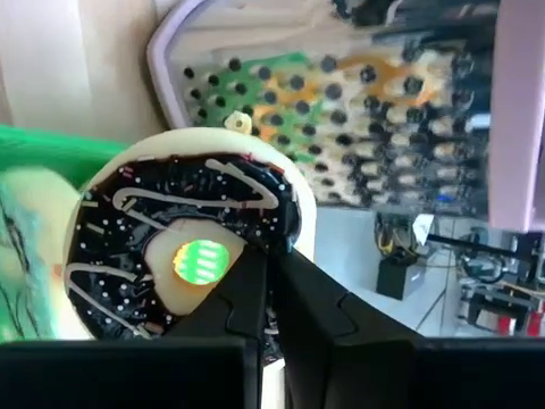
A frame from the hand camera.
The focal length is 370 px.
distance from camera to the spot at 303,232?
10.6 cm

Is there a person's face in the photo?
No, there is no face in view.

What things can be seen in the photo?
Toy doughnut, container with holes, green object, black gripper, equipment

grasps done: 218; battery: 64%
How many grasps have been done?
218 grasps

Of the two, the doughnut at 182,256 and the spot at 441,268, which one is farther back?
the spot at 441,268

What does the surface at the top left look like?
Pale, light wood

Between the spot at 374,385 and the spot at 161,170, how much farther out is the latter?
5.2 cm

